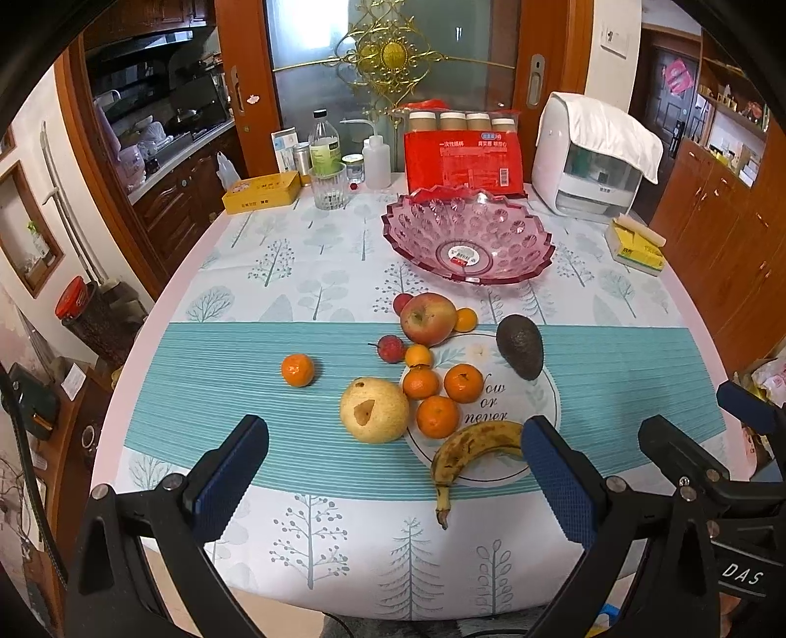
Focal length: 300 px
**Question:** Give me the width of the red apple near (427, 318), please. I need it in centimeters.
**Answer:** 6.6 cm

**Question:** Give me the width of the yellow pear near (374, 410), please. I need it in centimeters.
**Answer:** 7.0 cm

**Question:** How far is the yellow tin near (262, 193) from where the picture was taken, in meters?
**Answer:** 0.603 m

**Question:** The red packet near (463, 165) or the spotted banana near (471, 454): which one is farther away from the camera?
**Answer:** the red packet

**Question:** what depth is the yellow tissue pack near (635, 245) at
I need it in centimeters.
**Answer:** 46.1 cm

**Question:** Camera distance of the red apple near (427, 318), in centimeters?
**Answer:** 34.4 cm

